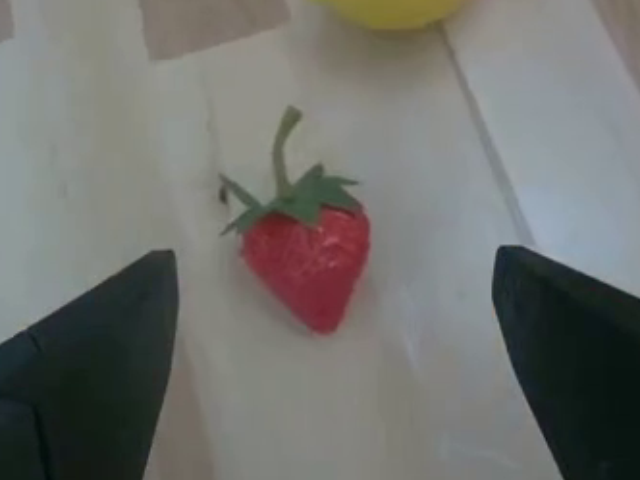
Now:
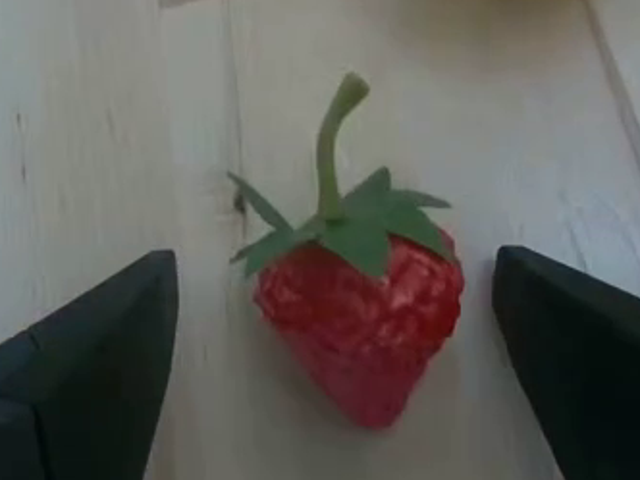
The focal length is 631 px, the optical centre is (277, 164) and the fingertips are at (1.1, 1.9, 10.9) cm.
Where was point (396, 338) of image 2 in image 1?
[329, 264]
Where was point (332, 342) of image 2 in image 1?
[290, 271]
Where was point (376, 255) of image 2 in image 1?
[315, 216]
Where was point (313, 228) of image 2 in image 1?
[275, 204]
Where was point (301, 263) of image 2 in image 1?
[268, 225]
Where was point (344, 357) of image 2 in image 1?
[298, 280]
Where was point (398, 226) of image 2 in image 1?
[327, 199]
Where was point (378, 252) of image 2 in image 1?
[315, 214]
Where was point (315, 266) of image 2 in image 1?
[277, 227]
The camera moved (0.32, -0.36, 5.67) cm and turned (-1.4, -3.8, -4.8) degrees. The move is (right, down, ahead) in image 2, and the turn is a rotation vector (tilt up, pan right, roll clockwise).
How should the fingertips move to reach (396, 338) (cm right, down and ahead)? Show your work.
Match in image 1: (329, 264)
Lens distortion: small
With the camera's turn undone = (329, 264) rotated by (1.4, 3.8, 4.8) degrees = (363, 255)
Disparity in y = 255 - 338 = -83 px
Pixels from centre = 255 - 164 = 91 px
Depth = (focal length * move down - pixels from centre * move ahead) / disparity = (631 * (-0.36) - 91 * 5.67) / (-83) = (-227.16 - 515.97) / (-83) = -743.13 / (-83) = 9.0 cm
Right of the camera = (x - centre x) * depth / focal length = (396 - 277) * 9.0 / 631 = 1.7 cm
Down from the camera = (y - centre y) * depth / focal length = (338 - 164) * 9.0 / 631 = 2.5 cm
Offset = (right, down, depth) - fingertips = (1.7, 2.5, 9.0) - (1.1, 1.9, 10.9) = (0.6, 0.6, -1.9) cm
Between the fingers? yes
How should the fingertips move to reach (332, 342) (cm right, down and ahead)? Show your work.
Match in image 1: (290, 271)
Lens distortion: small
With the camera's turn undone = (290, 271) rotated by (1.4, 3.8, 4.8) degrees = (323, 258)
Disparity in y = 258 - 342 = -84 px
Pixels from centre = 258 - 164 = 94 px
Depth = (focal length * move down - pixels from centre * move ahead) / disparity = (631 * (-0.36) - 94 * 5.67) / (-84) = (-227.16 - 532.98) / (-84) = -760.14 / (-84) = 9.0 cm
Right of the camera = (x - centre x) * depth / focal length = (332 - 277) * 9.0 / 631 = 0.8 cm
Down from the camera = (y - centre y) * depth / focal length = (342 - 164) * 9.0 / 631 = 2.5 cm
Offset = (right, down, depth) - fingertips = (0.8, 2.5, 9.0) - (1.1, 1.9, 10.9) = (-0.3, 0.6, -1.9) cm
Between the fingers? yes
